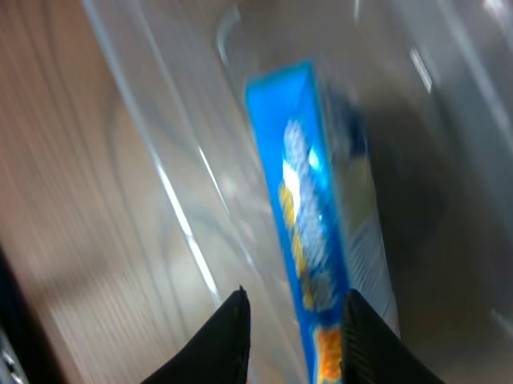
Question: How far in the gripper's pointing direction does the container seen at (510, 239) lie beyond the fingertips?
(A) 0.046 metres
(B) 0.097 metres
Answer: (B)

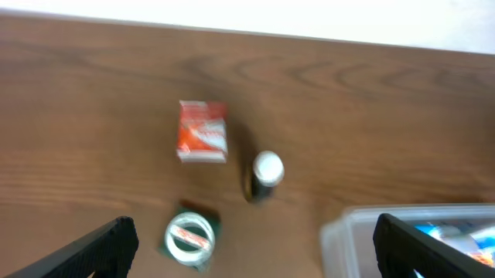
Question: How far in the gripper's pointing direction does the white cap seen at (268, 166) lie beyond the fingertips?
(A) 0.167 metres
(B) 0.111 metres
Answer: (A)

